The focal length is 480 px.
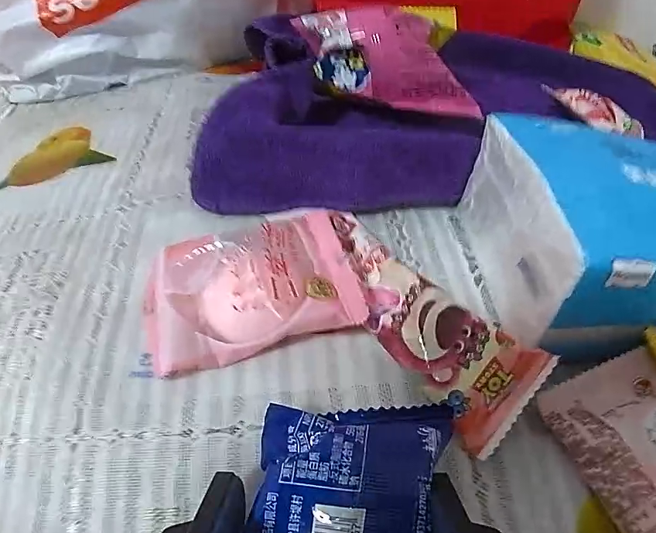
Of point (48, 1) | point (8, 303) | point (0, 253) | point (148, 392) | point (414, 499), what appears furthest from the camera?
point (48, 1)

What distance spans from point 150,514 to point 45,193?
19.2cm

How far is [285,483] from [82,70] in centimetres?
35.3

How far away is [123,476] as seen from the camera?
0.397 ft

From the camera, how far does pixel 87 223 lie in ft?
0.675

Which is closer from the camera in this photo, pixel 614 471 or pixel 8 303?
pixel 614 471

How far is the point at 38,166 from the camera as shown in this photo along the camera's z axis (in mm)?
249

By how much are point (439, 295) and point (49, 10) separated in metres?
0.337

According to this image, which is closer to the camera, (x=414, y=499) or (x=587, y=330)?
(x=414, y=499)

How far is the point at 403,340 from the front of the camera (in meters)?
0.142

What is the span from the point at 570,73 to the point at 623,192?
0.288 m

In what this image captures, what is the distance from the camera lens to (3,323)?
0.162 metres

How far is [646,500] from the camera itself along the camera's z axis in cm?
10.5

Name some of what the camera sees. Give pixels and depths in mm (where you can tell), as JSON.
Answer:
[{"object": "pink packet", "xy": [245, 291]}, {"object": "purple towel", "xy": [339, 152], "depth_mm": 190}, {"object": "dark blue snack packet", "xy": [350, 508], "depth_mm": 95}, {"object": "bench", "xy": [28, 369], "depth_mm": 147}, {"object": "blue tissue pack", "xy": [649, 236], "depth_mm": 124}]

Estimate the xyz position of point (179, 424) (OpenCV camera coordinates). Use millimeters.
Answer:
(-46, 47, 135)

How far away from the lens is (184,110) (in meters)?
0.287

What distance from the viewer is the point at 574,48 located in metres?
0.376

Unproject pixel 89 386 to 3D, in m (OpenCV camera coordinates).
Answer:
(-0.081, 0.037, 0.143)
